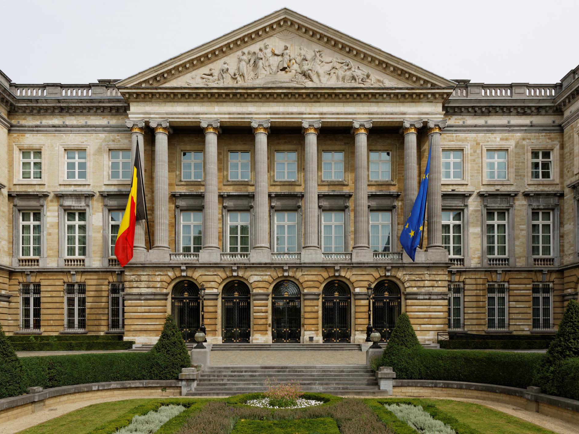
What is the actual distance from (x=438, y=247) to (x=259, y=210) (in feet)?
37.9

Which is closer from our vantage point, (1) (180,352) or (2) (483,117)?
(1) (180,352)

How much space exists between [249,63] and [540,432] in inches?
1117

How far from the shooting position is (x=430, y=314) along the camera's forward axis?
35953 millimetres

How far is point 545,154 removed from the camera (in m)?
40.7

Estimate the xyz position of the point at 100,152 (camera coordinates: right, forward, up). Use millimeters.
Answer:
(-13037, 40133, 4462)

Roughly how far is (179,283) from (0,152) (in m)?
15.0

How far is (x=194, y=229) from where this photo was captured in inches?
1553

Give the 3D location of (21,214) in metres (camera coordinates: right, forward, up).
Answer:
(-18.43, 40.03, 0.20)

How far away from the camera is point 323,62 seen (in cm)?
3791

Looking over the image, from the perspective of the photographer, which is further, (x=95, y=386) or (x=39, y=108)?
(x=39, y=108)

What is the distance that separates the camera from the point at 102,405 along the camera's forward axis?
20879 mm

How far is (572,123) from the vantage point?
3863 centimetres

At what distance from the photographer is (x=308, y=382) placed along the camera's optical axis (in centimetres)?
2381

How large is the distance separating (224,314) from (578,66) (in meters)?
27.6

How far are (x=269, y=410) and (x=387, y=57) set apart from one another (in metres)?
25.9

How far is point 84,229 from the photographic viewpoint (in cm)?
4004

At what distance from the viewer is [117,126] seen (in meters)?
40.1

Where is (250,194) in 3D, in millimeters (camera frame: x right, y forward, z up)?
(-2620, 39152, 1505)

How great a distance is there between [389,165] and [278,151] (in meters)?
7.69

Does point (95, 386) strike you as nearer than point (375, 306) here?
Yes
